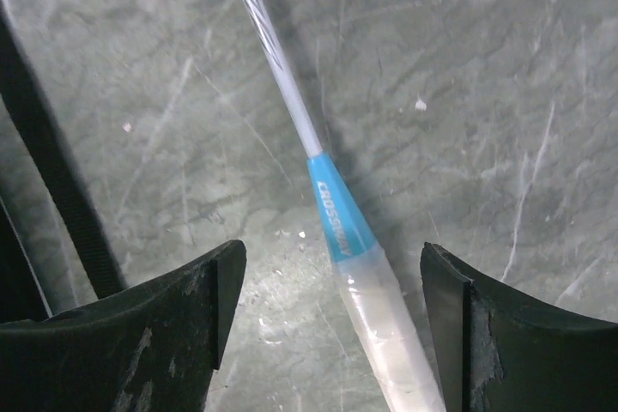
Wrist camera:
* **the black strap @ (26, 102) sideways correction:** 14.8 centimetres to the left
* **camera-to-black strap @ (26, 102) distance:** 17.6 centimetres
